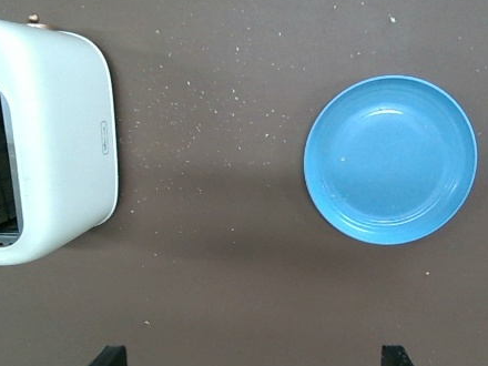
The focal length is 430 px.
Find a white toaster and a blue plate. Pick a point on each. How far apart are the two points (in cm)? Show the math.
White toaster: pixel (52, 131), depth ≈ 38.5 cm
Blue plate: pixel (390, 160), depth ≈ 51.2 cm
Difference across the image ≈ 33.6 cm
Depth difference = 51.2 - 38.5 = 12.7 cm
Distance = sqrt(difference across the image^2 + depth difference^2) = sqrt(33.6^2 + 12.7^2) = 35.9 cm
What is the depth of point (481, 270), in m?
0.546
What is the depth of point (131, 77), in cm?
51.1
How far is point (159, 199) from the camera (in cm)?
54.5
